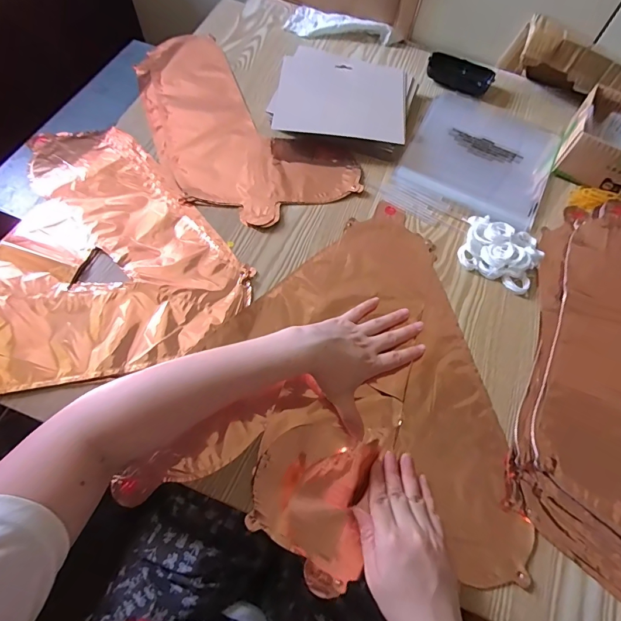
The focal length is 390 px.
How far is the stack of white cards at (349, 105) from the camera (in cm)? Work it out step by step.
Opposite edges: (278, 83), (409, 108)
True span ~ 20.7 cm
Span in pixels = sqrt((409 - 278)**2 + (108 - 83)**2) = 133 px
Distance = focal length * true span / span in pixels = 390 * 20.7 / 133 = 60.7 cm
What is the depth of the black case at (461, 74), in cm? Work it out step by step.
Opposite edges: (427, 65), (491, 85)
True span ~ 11.2 cm
Span in pixels = sqrt((491 - 427)**2 + (85 - 65)**2) = 67 px
Distance = focal length * true span / span in pixels = 390 * 11.2 / 67 = 65.2 cm
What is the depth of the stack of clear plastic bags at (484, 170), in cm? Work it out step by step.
Opposite edges: (405, 147), (543, 194)
True span ~ 22.2 cm
Span in pixels = sqrt((543 - 405)**2 + (194 - 147)**2) = 146 px
Distance = focal length * true span / span in pixels = 390 * 22.2 / 146 = 59.3 cm
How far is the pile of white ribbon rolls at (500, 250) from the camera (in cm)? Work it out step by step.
Opposite edges: (466, 221), (543, 256)
True span ~ 11.1 cm
Span in pixels = sqrt((543 - 466)**2 + (256 - 221)**2) = 85 px
Distance = focal length * true span / span in pixels = 390 * 11.1 / 85 = 50.9 cm
